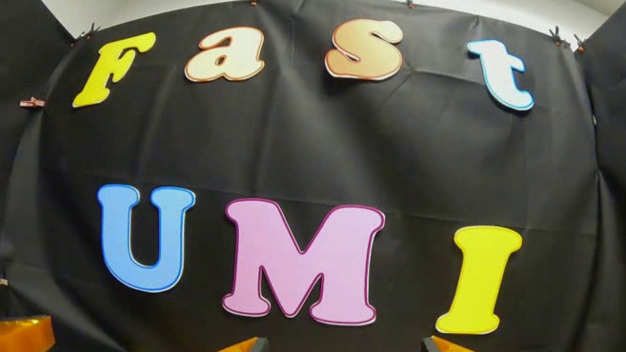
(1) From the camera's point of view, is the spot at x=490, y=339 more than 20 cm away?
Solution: yes
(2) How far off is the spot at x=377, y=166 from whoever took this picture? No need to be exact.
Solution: Around 68 cm.
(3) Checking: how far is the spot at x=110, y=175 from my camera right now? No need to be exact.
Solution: The spot at x=110, y=175 sits about 69 cm away.
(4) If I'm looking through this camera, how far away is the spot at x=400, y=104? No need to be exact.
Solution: 71 cm, roughly.
